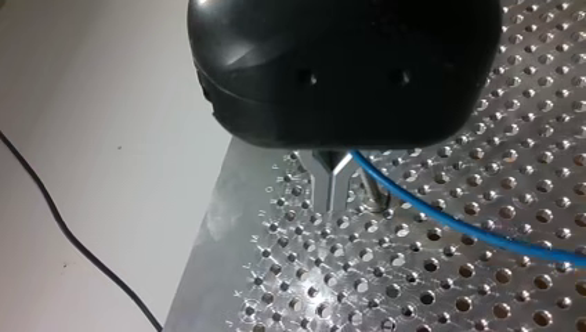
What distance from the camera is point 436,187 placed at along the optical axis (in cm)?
28.0

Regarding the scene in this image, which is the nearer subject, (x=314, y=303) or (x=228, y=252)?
(x=314, y=303)

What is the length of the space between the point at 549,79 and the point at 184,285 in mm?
296

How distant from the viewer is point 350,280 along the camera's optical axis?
0.890 ft

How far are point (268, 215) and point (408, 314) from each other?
0.119m

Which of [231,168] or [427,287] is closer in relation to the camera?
[427,287]

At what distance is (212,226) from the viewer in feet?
1.063

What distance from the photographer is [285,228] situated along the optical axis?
303 millimetres

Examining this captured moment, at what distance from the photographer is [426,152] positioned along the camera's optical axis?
0.967ft

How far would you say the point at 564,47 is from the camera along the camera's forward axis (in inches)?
11.78

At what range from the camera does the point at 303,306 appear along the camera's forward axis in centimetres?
27.3

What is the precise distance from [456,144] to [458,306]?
0.108 meters

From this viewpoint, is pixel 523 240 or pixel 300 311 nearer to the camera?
pixel 523 240

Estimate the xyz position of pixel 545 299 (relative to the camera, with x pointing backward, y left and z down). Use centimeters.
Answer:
(-23.2, -13.7, 6.8)

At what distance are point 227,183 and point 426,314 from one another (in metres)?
0.177

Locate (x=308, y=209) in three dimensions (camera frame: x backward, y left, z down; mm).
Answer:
(-304, -9, 25)

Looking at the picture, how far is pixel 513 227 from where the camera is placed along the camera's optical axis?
25.3 cm
